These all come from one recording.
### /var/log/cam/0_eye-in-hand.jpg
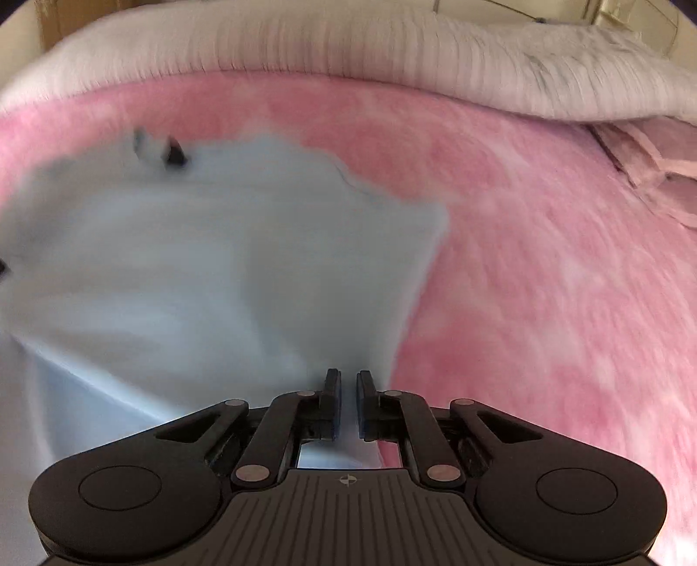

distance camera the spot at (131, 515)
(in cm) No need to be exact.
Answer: 4 cm
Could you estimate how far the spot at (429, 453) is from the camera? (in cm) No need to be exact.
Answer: 7 cm
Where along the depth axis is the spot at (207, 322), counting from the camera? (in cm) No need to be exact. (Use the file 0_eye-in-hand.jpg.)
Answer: 17 cm
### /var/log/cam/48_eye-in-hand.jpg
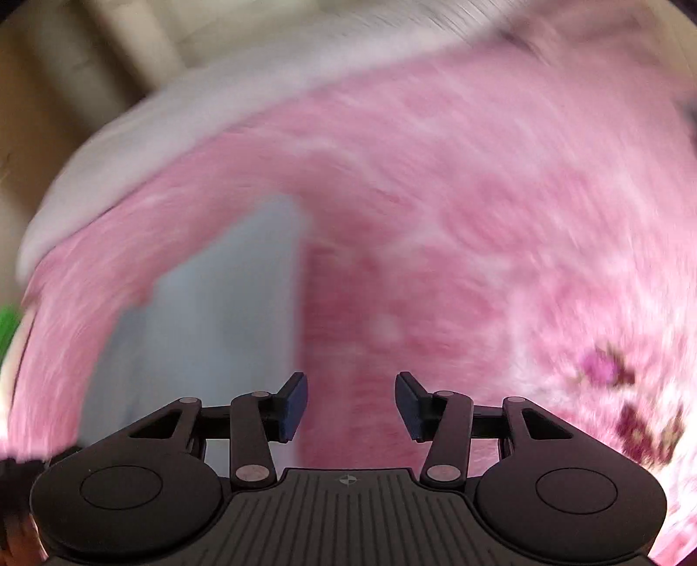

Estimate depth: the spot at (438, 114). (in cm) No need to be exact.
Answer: 42 cm
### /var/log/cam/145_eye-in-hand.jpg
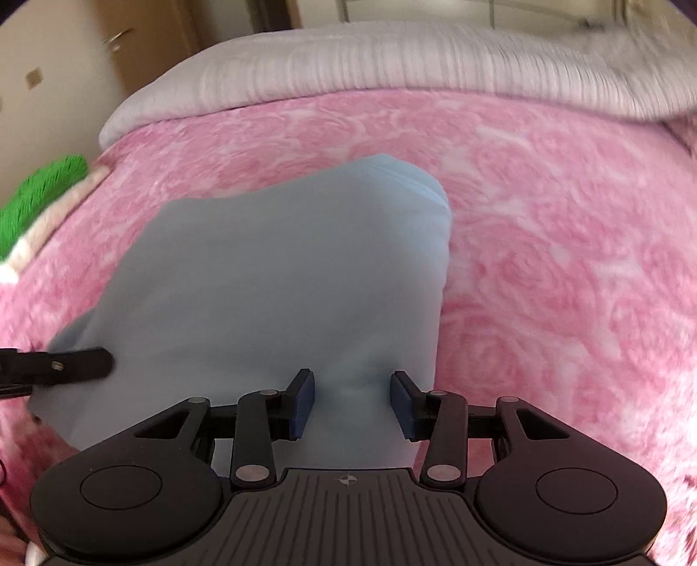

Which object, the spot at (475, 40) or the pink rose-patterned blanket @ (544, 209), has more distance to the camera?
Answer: the spot at (475, 40)
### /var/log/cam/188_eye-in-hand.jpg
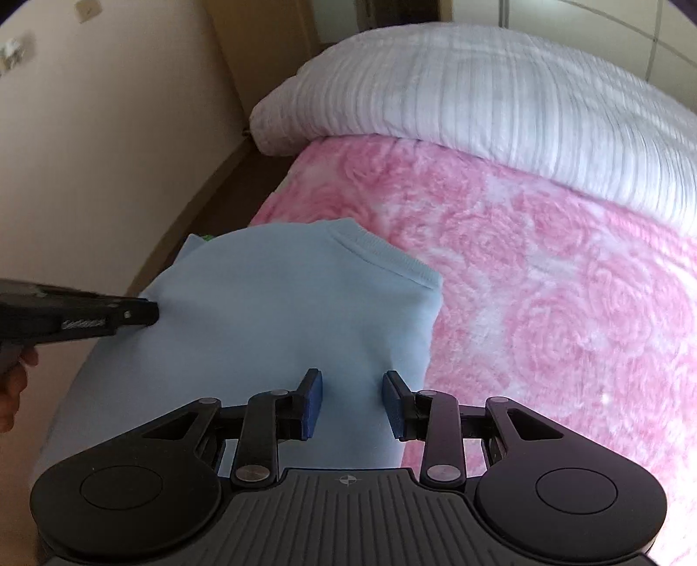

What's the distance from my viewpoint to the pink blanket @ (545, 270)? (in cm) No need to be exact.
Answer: 35 cm
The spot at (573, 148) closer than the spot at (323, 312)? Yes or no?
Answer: no
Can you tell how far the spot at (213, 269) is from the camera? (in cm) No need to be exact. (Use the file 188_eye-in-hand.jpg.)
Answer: 20 cm
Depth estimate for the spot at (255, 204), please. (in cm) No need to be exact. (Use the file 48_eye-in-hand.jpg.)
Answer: 42 cm
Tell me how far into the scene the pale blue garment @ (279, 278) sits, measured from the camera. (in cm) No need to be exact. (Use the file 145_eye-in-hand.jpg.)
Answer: 17 cm
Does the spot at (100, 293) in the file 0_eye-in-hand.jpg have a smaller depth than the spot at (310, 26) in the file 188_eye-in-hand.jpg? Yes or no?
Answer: yes
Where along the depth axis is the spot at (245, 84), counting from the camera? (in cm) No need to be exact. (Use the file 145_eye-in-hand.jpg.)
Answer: 58 cm
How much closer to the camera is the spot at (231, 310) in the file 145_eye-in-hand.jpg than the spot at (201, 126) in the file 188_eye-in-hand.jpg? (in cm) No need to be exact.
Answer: 100 cm
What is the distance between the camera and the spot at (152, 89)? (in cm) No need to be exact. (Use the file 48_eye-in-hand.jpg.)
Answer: 143 cm
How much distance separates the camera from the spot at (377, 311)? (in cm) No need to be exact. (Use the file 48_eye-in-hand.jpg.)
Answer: 27 cm
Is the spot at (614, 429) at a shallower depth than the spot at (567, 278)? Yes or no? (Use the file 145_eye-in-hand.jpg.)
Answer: yes
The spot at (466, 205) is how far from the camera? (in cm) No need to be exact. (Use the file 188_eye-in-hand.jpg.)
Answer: 40 cm
